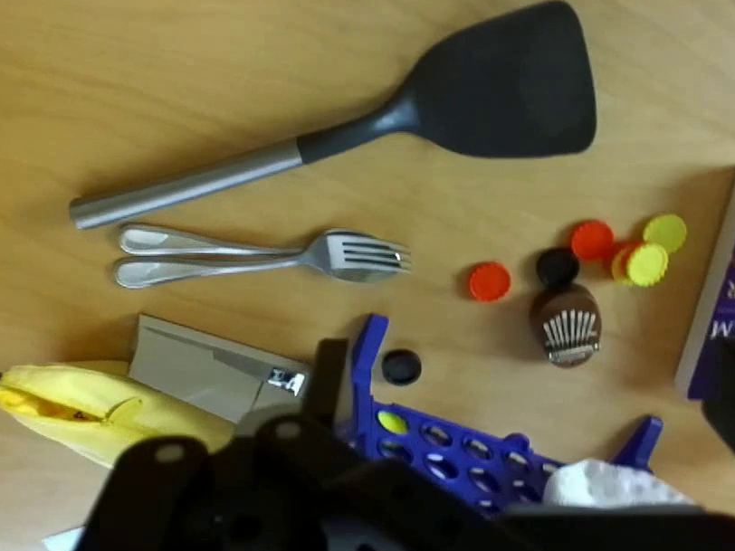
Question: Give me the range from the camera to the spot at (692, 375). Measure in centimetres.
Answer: 50.2 centimetres

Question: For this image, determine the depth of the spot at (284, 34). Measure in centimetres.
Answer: 39.9 centimetres

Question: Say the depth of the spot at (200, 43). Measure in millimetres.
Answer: 401 millimetres

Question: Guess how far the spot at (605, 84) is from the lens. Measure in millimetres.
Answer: 414 millimetres

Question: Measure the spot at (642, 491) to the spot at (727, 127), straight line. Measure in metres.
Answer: 0.257 metres

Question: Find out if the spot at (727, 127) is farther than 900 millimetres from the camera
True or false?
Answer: false

